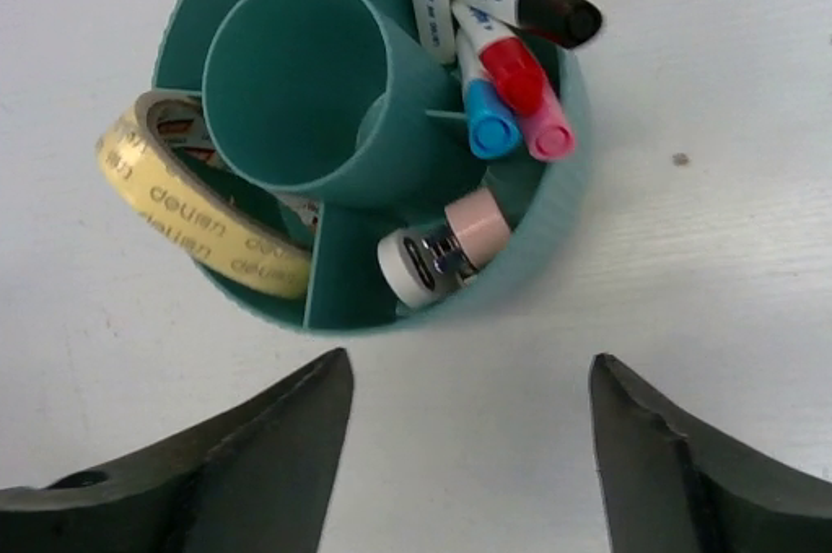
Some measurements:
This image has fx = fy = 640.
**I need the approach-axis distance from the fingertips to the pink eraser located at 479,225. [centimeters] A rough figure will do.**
Still 6 centimeters.

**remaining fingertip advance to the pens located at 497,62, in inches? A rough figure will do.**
3 inches in the pointing direction.

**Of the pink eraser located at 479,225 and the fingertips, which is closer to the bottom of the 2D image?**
The fingertips are closer to the bottom edge than the pink eraser located at 479,225.

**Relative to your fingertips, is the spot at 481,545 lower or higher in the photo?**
The spot at 481,545 is lower in the photo.

